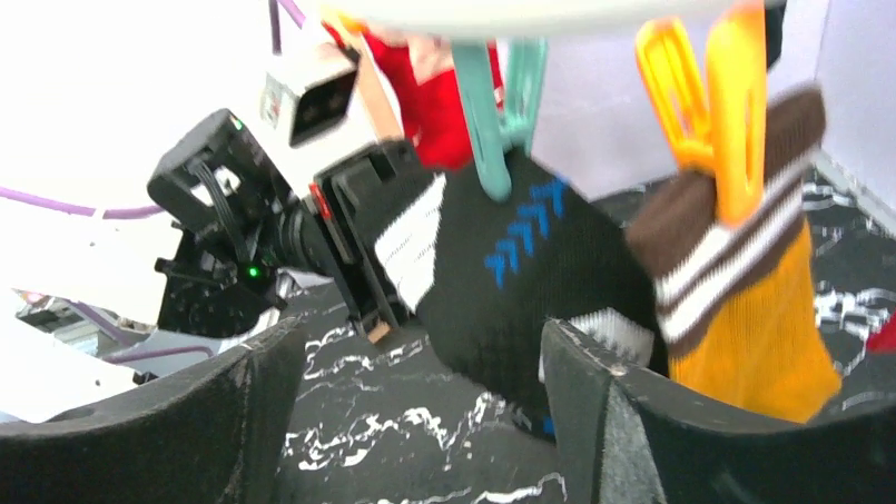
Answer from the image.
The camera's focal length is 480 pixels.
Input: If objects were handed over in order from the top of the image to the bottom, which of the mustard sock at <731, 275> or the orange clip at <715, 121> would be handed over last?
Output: The mustard sock.
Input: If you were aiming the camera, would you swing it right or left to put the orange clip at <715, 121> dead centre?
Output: Right.
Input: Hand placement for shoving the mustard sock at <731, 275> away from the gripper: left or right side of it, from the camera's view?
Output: Left.
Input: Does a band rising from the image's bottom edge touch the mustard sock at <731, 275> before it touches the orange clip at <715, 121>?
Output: Yes.
